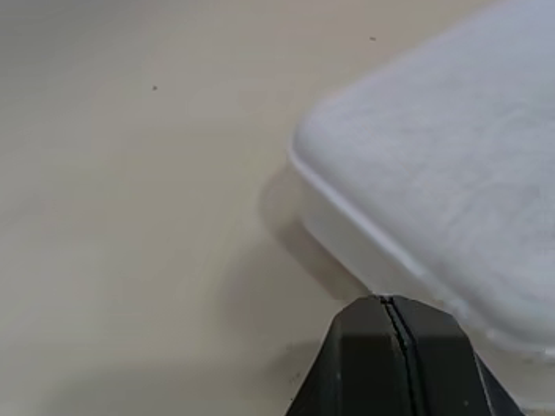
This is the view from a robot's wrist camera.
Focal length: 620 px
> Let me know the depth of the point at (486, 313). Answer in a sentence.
The point at (486, 313) sits 9.2 centimetres from the camera.
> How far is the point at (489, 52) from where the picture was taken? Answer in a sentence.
Judging by eye, the point at (489, 52) is 12.8 centimetres from the camera.
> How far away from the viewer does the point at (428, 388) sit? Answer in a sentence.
Judging by eye, the point at (428, 388) is 6.5 centimetres from the camera.
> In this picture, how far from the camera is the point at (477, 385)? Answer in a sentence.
The point at (477, 385) has a depth from the camera of 6.5 centimetres.
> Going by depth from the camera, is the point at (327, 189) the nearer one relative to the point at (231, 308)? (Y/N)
Y
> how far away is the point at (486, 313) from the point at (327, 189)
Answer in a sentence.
Between the point at (327, 189) and the point at (486, 313), the distance is 3.8 centimetres.
